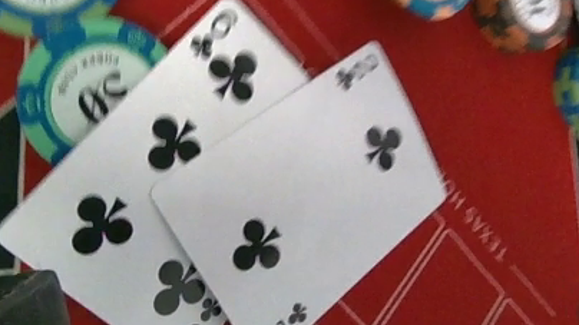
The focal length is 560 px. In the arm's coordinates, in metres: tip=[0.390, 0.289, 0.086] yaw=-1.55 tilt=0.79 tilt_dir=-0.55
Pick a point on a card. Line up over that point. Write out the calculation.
Card: pixel (288, 212)
Spot straight below the gripper: (208, 271)
Offset right in the picture ~ 0.023 m
Offset up in the picture ~ 0.016 m
Picture right, in the arm's axes = (cos(yaw), sin(yaw)) = (cos(-1.55), sin(-1.55)) = (0.021, -1.000)
Picture up, in the arm's axes = (-sin(yaw), cos(yaw)) = (1.000, 0.021)
Move = offset right * picture right + offset up * picture up = 0.023 * (0.021, -1.000) + 0.016 * (1.000, 0.021) = (0.016, -0.023) m
New position = tip + move = (0.390, 0.289) + (0.016, -0.023) = (0.406, 0.266) m
Distance to move = sqrt(0.016**2 + (-0.023)**2) = 0.028 m
Lined up before the move (within 0.02 m)? 0.028 >= 0.02, so no
